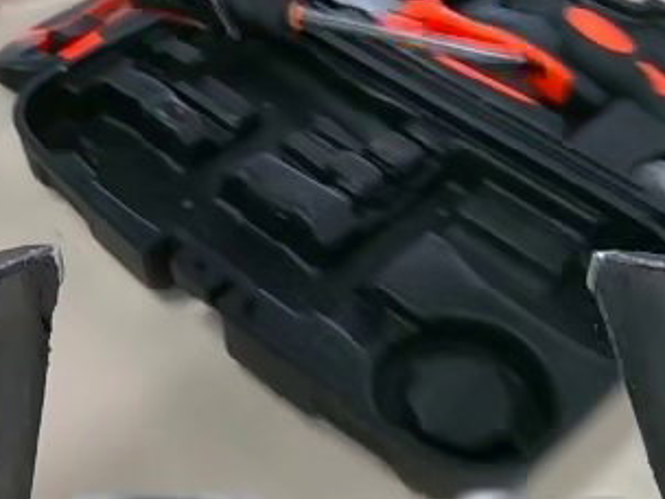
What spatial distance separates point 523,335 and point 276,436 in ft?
0.279

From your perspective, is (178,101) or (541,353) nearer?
(541,353)

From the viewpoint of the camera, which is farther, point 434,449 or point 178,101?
point 178,101

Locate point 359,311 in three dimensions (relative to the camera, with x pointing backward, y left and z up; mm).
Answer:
(-289, -9, -20)

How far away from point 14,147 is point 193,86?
0.079 metres

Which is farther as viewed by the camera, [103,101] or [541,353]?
[103,101]

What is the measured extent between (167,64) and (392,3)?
0.354ft

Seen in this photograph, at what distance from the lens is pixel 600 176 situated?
32.0 cm

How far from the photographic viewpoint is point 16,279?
8.5 centimetres

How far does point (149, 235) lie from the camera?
0.990ft

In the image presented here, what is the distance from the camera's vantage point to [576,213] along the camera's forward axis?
0.313m

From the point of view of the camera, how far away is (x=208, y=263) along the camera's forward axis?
0.298 meters

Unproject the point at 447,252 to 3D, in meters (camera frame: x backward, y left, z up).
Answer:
(-0.308, -0.040, -0.001)

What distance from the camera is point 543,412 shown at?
0.267 m

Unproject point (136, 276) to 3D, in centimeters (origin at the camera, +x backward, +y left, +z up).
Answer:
(-31.0, 7.1, -1.0)

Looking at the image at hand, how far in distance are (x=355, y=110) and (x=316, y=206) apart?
0.209 feet

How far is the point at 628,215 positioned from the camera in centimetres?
30.8

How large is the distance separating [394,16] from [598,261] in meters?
0.297

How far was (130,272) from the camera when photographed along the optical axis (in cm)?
31.4

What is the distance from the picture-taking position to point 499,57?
0.362 m

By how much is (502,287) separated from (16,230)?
180 millimetres
